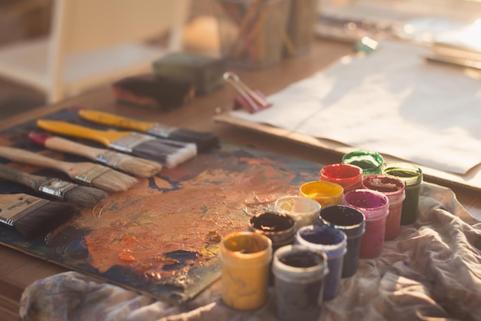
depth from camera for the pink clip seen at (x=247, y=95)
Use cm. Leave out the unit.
98.6
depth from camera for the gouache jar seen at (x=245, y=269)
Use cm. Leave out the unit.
67.7
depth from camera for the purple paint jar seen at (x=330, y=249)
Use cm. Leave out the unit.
68.5
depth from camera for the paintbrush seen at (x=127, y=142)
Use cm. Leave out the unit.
90.4
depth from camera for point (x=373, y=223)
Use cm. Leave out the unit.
73.3
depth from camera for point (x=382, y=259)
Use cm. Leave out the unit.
74.1
